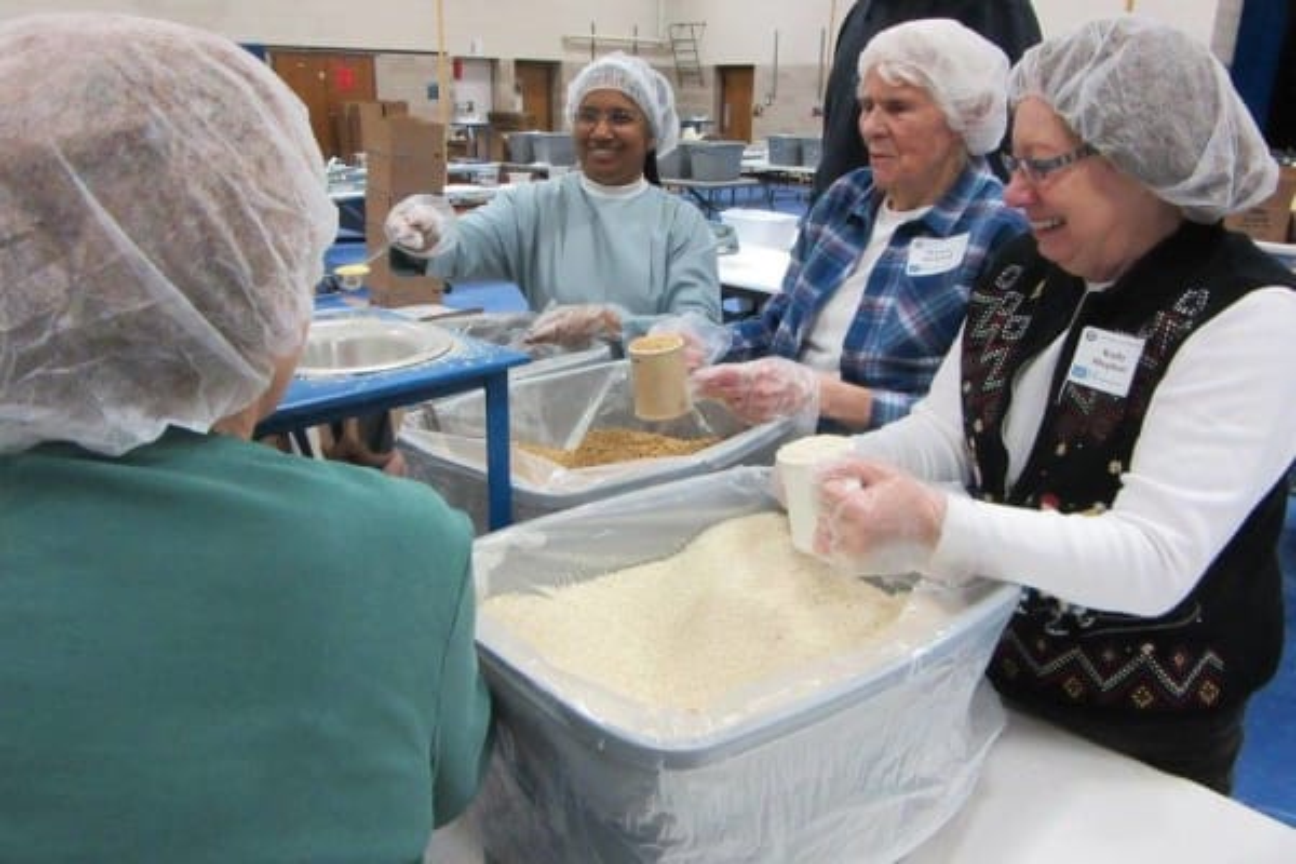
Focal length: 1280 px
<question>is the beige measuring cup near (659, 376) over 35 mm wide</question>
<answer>Yes.</answer>
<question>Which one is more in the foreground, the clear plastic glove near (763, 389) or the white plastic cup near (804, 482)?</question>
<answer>The white plastic cup.</answer>
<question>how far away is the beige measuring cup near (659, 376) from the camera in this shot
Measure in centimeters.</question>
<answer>173.7 cm.</answer>
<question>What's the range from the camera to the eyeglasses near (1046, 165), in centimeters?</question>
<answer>139.6 cm.</answer>
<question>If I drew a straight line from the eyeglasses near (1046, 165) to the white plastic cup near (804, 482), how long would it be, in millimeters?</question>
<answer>436 mm.</answer>
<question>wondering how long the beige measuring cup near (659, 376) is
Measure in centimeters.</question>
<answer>11.3 cm.</answer>
